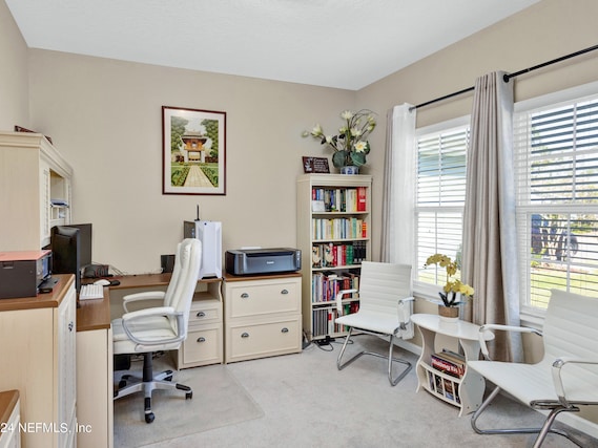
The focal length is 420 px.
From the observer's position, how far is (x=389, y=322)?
11.4 feet

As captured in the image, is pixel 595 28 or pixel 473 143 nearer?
pixel 595 28

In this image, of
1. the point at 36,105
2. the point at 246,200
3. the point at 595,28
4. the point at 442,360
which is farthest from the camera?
the point at 246,200

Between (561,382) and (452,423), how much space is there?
843mm

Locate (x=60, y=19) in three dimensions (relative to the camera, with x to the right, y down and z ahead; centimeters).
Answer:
(-170, -146, 305)

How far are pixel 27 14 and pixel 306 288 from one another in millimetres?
3167

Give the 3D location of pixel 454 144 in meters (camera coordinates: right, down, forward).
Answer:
(1.31, -0.67, 3.50)

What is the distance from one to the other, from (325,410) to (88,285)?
1.94m

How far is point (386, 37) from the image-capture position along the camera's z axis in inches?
129

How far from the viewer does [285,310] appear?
391 cm

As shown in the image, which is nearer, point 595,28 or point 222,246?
point 595,28

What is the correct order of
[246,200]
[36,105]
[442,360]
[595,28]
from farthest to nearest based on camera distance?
[246,200] → [36,105] → [442,360] → [595,28]

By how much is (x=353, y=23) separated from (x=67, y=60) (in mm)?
2461

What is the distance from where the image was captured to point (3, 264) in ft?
5.53

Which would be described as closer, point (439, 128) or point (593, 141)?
point (593, 141)

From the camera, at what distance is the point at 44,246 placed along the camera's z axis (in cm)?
239

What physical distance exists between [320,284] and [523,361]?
200cm

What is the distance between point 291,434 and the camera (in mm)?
2508

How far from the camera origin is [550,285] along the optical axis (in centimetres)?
273

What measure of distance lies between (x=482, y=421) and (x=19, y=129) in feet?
11.9

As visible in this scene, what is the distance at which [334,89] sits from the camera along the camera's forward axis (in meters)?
4.68

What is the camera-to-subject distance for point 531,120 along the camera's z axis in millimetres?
2826

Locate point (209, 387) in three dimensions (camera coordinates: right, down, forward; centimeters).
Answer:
(-68, 124, 321)
